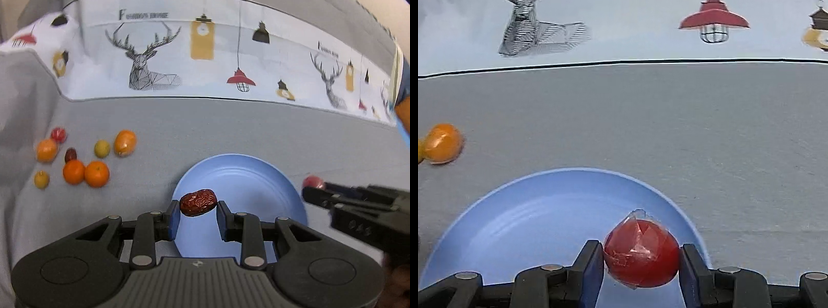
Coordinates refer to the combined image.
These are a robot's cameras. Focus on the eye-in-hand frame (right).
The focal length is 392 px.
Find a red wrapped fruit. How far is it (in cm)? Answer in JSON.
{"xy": [641, 253], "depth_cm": 13.6}
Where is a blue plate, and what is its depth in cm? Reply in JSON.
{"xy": [520, 228], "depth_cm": 28.7}
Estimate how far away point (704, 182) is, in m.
0.303
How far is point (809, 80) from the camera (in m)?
0.370
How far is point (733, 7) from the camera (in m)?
0.443
